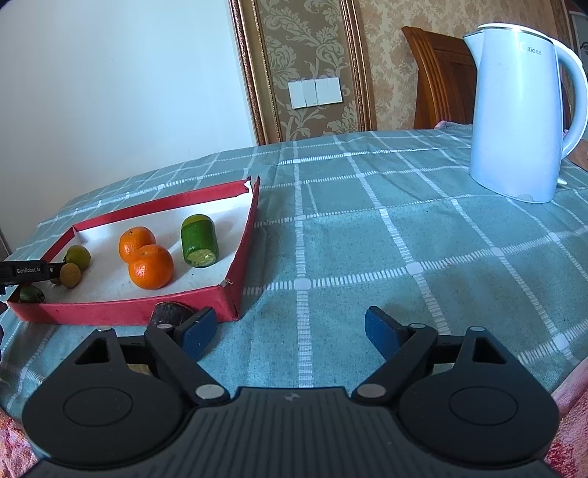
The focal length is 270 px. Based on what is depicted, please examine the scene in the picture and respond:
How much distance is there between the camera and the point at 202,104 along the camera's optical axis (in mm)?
774

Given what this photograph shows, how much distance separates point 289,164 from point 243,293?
30.0cm

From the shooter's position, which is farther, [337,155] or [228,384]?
[337,155]

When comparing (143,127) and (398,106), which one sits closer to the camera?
(143,127)

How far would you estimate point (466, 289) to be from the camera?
0.557 ft

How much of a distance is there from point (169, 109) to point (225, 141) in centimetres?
22.2

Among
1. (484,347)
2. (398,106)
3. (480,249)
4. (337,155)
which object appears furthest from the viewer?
(398,106)

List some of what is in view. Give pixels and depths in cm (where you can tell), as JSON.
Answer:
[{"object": "white electric kettle", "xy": [522, 110]}, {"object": "teal checked cloth", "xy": [368, 239], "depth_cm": 24.3}]

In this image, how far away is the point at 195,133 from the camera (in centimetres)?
81.6

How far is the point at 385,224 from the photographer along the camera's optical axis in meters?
0.258

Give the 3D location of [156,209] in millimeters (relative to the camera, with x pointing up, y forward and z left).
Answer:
(48, 333, 180)

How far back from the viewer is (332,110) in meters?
0.814

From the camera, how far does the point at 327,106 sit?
805mm

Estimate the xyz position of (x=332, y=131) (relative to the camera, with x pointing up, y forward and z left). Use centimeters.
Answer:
(37.7, 85.2, -13.5)

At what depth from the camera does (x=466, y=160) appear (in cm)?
37.9

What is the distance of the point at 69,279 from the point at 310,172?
1.186ft

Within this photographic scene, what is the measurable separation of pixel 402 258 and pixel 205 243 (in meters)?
0.165

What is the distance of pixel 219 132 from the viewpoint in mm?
837
